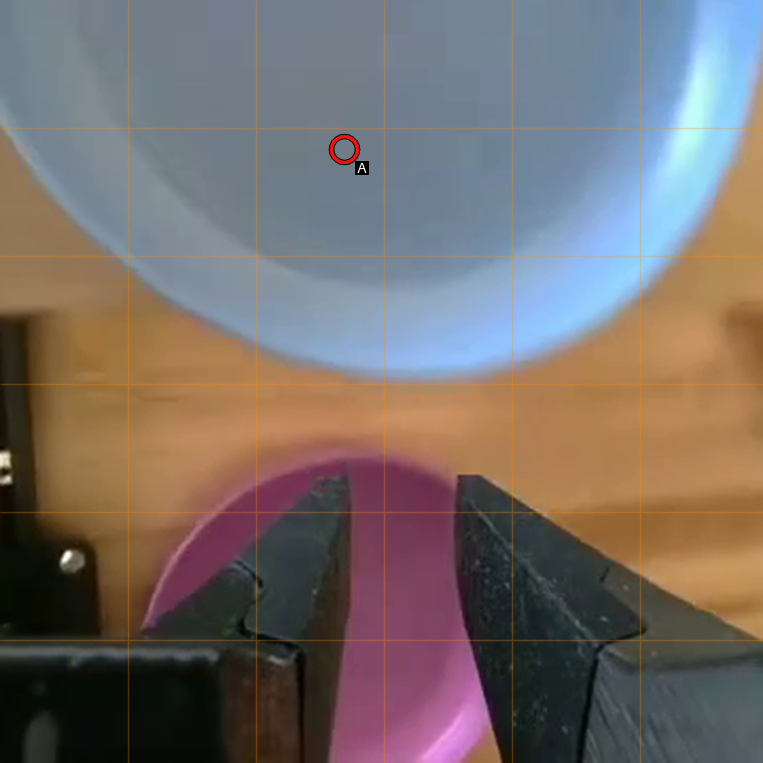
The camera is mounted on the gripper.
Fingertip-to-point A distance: 4.6 in.
